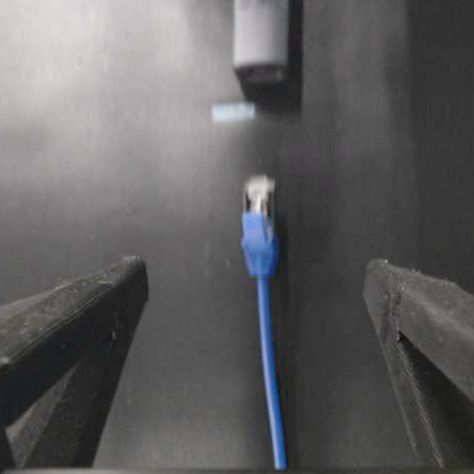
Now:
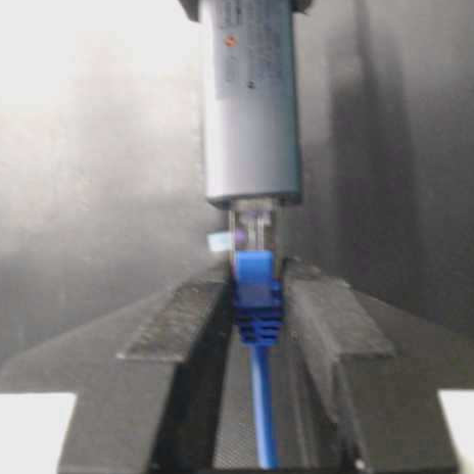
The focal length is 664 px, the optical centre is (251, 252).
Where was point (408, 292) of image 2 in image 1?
[374, 162]
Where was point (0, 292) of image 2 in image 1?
[33, 137]
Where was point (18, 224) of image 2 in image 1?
[52, 82]
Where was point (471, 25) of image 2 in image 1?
out of view
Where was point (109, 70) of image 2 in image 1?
out of view
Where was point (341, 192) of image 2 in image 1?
[327, 78]
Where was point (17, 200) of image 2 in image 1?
[53, 62]
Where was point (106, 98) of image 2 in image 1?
out of view
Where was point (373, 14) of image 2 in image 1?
out of view
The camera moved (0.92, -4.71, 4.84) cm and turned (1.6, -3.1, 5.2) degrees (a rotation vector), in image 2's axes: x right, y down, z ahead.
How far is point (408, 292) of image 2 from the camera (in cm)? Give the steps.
Same point in image 1: (374, 162)
Lens distortion: small
With the camera's turn undone = (374, 162) rotated by (-1.6, 3.1, -5.2) degrees = (403, 167)
Shift in y = 167 - 292 = -125 px
Pixels from centre = 167 - 252 = -85 px
Depth = (focal length × move down - pixels from centre × move ahead) / shift = (664 × (-4.71) - (-85) × 4.84) / (-125) = (-3127.44 - (-411.4)) / (-125) = -2716.04 / (-125) = 21.7 cm
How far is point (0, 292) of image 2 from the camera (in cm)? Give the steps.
Same point in image 1: (33, 137)
Lens distortion: small
With the camera's turn undone = (33, 137) rotated by (-1.6, 3.1, -5.2) degrees = (64, 176)
Shift in y = 176 - 292 = -116 px
Pixels from centre = 176 - 252 = -76 px
Depth = (focal length × move down - pixels from centre × move ahead) / shift = (664 × (-4.71) - (-76) × 4.84) / (-116) = (-3127.44 - (-367.84)) / (-116) = -2759.6 / (-116) = 23.8 cm
